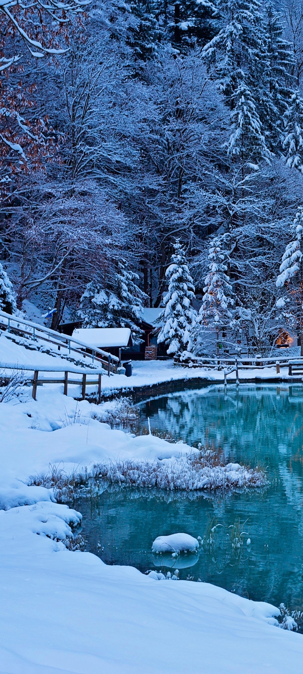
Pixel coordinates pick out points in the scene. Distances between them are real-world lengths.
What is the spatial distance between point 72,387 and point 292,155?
35.2m

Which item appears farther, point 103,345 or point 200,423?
point 103,345

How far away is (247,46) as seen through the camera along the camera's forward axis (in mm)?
46344

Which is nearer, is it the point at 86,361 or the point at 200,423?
the point at 200,423

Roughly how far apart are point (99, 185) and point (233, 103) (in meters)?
17.8

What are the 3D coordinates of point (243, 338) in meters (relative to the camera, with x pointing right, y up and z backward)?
(7.80, -0.13, -45.91)

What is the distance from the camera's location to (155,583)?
5305mm

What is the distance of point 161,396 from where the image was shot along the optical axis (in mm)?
25953

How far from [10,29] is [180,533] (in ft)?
26.2

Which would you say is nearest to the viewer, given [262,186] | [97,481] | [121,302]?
[97,481]

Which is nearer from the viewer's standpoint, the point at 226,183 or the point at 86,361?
the point at 86,361

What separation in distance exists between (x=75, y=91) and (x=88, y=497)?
31.5 meters

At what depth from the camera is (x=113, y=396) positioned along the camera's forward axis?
2219cm

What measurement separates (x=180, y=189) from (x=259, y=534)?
4107 cm

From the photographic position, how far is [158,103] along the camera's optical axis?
4462 cm

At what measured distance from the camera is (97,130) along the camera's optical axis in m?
36.1

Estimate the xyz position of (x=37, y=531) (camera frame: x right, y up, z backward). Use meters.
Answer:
(-1.39, -2.37, -6.65)

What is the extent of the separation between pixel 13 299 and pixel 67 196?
10199 mm

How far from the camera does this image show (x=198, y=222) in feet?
151

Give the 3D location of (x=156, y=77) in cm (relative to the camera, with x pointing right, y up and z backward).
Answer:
(44, 2122, -4450)

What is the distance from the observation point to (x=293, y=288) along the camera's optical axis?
136ft

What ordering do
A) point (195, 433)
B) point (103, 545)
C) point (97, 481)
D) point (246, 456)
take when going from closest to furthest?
point (103, 545) < point (97, 481) < point (246, 456) < point (195, 433)

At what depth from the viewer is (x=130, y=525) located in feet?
26.9
